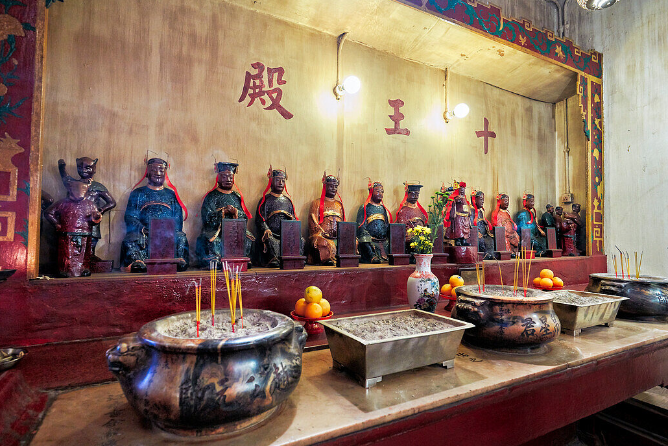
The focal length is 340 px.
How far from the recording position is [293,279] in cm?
243

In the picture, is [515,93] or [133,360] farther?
[515,93]

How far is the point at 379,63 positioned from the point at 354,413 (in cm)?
387

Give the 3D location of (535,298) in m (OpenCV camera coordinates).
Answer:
(1.06, 0.40, 1.80)

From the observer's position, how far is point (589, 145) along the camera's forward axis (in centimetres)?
465

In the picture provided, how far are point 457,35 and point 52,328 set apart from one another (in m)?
4.36

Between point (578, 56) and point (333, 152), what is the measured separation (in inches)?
144

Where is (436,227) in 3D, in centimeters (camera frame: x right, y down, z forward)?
(81, 4, 268)

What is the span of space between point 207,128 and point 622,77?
533 centimetres

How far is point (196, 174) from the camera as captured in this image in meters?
3.02

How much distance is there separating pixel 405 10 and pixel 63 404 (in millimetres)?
3895

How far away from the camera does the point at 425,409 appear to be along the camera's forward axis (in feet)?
4.16

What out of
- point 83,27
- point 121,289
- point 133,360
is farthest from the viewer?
point 83,27

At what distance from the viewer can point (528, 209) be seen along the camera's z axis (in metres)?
4.83

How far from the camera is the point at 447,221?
151 inches

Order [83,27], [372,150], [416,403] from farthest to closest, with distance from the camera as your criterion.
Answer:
[372,150], [83,27], [416,403]

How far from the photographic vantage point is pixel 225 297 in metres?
2.19

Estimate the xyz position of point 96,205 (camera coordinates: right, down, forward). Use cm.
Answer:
(-163, -12, 230)

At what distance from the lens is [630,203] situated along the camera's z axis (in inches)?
178

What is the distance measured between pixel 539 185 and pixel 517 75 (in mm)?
1687

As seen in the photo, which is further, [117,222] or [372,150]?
[372,150]

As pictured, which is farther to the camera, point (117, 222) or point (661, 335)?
point (117, 222)

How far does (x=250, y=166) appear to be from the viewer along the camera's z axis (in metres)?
3.25
